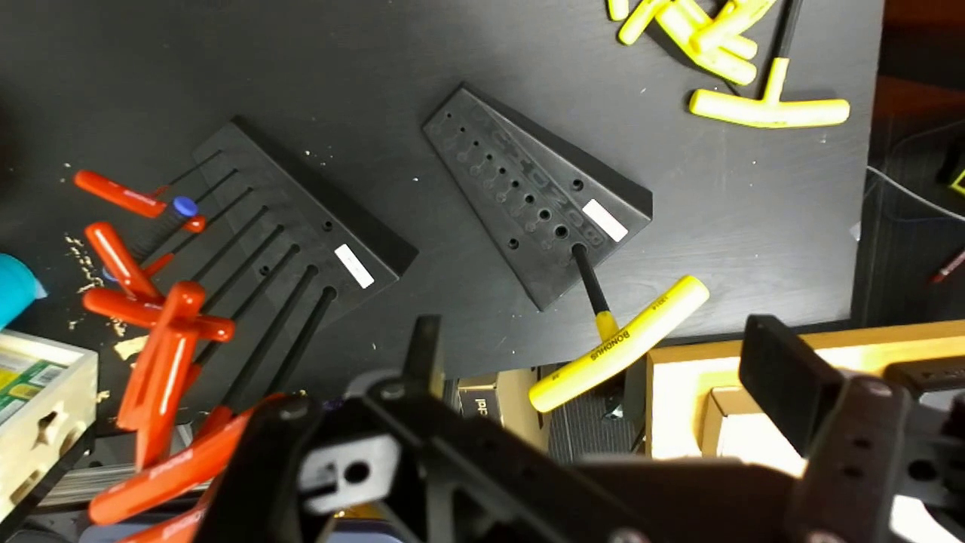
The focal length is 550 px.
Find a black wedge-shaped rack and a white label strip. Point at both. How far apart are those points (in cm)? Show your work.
Black wedge-shaped rack: pixel (520, 219), depth ≈ 48.4 cm
White label strip: pixel (605, 220), depth ≈ 47.4 cm
Offset in the image plane ≈ 7.2 cm
Depth offset = 48.4 - 47.4 = 1.0 cm
Distance = √(offset in the image plane² + depth offset²) = √(7.2² + 1.0²) = 7.3 cm
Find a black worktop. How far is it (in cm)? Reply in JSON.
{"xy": [377, 68], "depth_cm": 46.1}
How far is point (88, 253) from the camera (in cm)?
53.0
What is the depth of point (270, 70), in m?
0.46
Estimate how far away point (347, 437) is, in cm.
11.1
